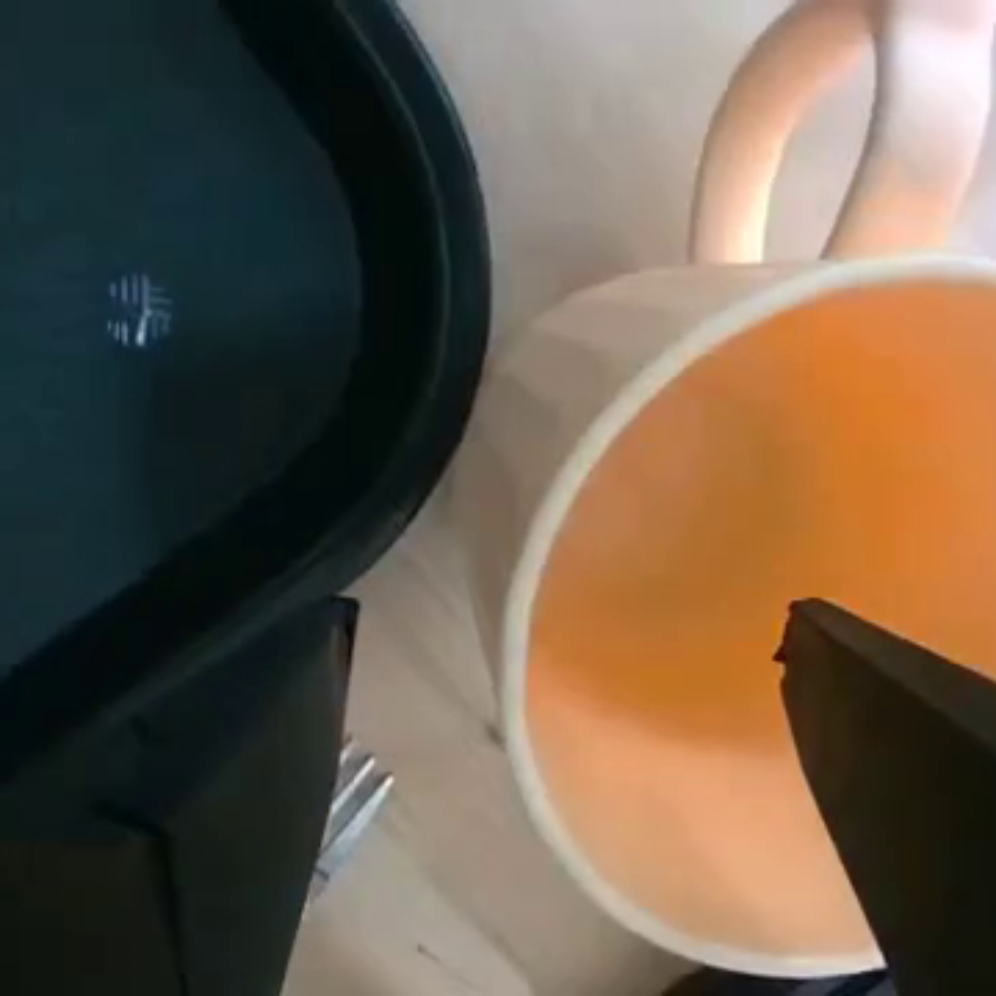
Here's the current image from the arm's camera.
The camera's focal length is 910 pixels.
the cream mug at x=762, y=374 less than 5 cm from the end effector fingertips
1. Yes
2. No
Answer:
2.
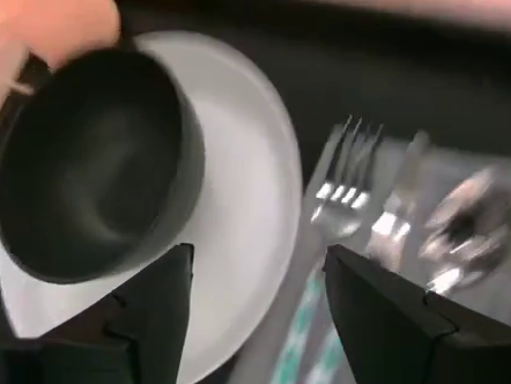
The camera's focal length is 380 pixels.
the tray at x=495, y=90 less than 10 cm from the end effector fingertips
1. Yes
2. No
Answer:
2.
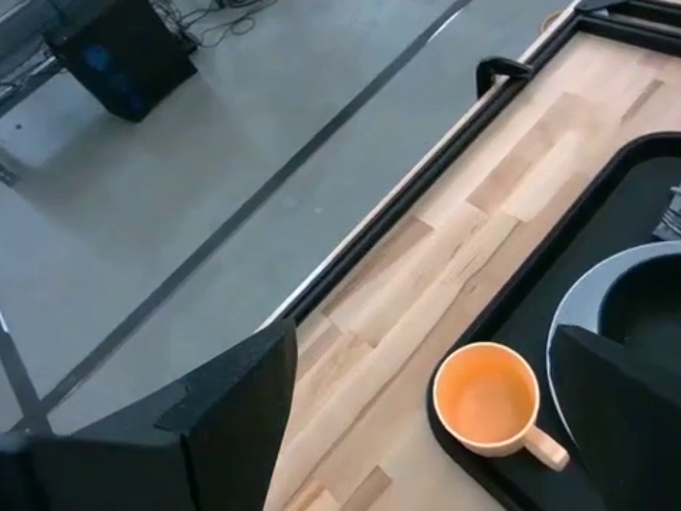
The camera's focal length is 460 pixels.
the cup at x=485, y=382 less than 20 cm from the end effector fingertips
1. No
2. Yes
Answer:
1.
